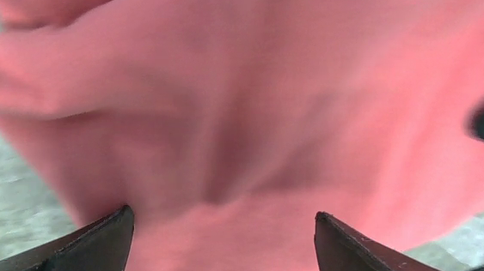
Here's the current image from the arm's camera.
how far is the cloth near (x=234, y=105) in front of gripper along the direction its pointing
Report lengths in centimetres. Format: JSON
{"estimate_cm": 3.1}

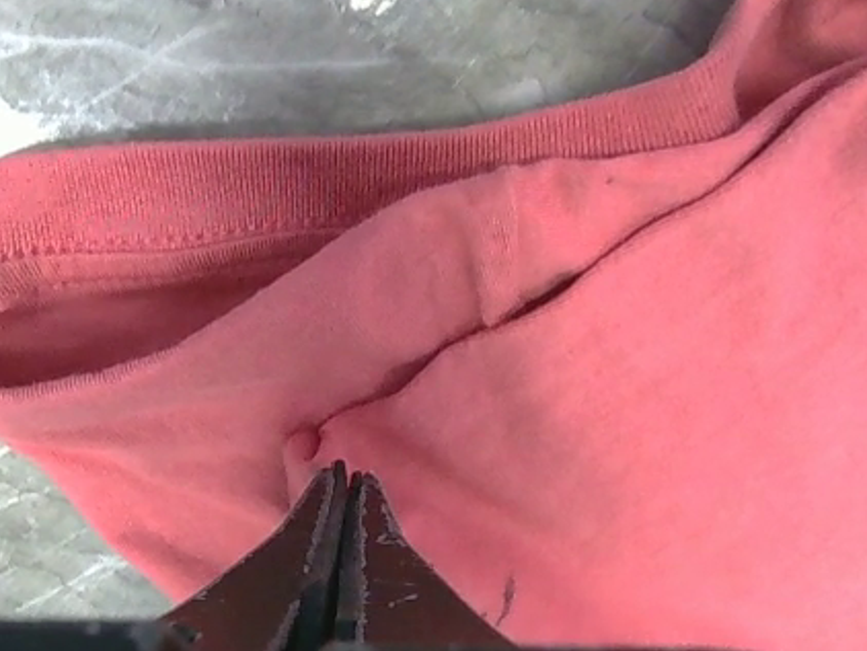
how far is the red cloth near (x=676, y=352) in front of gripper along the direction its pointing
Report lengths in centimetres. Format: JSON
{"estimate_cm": 3.0}

